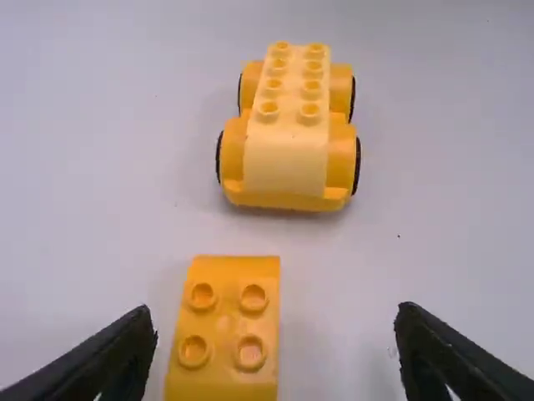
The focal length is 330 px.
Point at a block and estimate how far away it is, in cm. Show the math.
Location: (223, 326)
Endpoints: (176, 327), (278, 329)
Span in the image = sqrt((278 - 176)^2 + (329 - 327)^2) = 102 px
Real span ≈ 3.1 cm
Distance = focal length * real span / span in the image = 330 * 3.1 / 102 = 10.0 cm
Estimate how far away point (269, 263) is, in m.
0.115
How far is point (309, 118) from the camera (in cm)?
12.5
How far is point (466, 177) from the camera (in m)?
0.163
